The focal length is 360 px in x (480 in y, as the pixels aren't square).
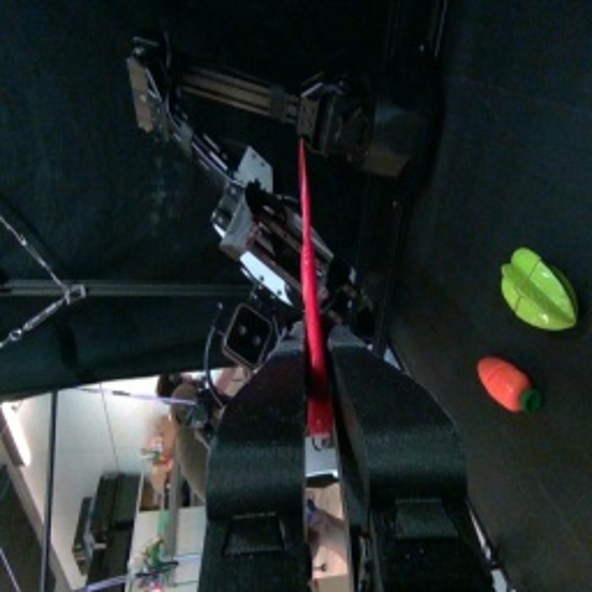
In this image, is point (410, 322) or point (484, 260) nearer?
point (484, 260)

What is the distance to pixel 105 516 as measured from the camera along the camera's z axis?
117.28 inches

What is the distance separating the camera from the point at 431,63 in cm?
58.3

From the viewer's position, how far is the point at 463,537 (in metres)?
0.067

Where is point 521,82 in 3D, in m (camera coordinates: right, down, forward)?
(0.261, -0.186, 0.419)

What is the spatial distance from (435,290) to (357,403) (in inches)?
21.56

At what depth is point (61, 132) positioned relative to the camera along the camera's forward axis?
714mm

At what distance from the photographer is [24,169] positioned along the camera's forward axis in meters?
0.727

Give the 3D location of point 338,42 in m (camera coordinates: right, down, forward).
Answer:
(0.084, -0.388, 0.742)

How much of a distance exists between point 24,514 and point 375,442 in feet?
11.804

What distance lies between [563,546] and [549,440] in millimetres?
76

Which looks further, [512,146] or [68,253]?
[68,253]

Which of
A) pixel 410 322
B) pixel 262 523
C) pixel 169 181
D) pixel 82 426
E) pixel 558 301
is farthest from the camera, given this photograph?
pixel 82 426

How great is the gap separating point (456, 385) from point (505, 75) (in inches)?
12.49

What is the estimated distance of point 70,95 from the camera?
693mm

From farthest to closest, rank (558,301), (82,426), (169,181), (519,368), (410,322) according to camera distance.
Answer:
(82,426) → (169,181) → (410,322) → (519,368) → (558,301)

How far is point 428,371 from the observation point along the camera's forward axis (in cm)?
60.8

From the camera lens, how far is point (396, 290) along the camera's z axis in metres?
0.728

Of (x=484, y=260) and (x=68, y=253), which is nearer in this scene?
(x=484, y=260)

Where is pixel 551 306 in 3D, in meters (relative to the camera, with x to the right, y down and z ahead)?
(0.240, 0.008, 0.340)

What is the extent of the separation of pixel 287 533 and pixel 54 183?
0.870 meters

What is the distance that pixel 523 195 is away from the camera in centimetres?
41.5

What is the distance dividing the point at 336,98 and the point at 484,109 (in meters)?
0.203
